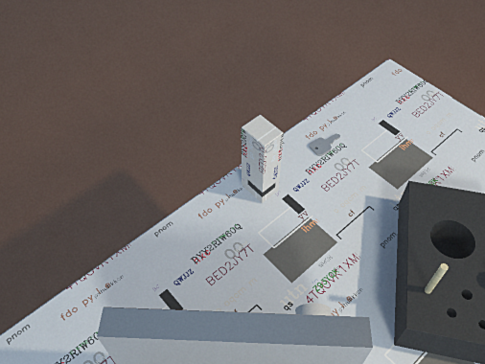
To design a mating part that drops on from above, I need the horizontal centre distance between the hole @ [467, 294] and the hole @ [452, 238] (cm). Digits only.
5.4
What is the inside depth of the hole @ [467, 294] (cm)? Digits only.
1.1
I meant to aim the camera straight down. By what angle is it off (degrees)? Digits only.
35
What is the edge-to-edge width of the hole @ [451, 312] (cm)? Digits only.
0.8
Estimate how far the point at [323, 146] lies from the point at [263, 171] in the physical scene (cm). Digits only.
12.0
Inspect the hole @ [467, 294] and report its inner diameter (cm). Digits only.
0.9
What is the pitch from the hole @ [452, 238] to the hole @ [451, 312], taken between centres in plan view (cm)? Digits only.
7.3
